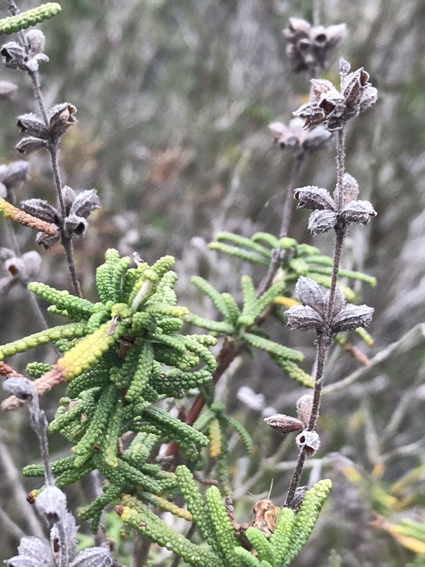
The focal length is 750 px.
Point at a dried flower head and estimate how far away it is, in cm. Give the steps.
Location: (320, 311)
Endpoints: (294, 305), (370, 321)
Size in the image = sqrt((370 - 294)^2 + (321 - 305)^2) = 78 px
True size ≈ 1.7 cm
Depth = focal length * true size / size in the image = 750 * 1.7 / 78 = 16.3 cm
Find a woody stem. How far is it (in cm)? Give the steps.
Location: (327, 319)
Endpoints: (288, 505), (341, 128)
Size in the image = sqrt((341 - 288)^2 + (505 - 128)^2) = 381 px
True size ≈ 8.3 cm
Depth = focal length * true size / size in the image = 750 * 8.3 / 381 = 16.3 cm
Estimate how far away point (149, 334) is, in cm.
15.7
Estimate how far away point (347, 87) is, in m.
0.159
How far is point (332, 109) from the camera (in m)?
0.157
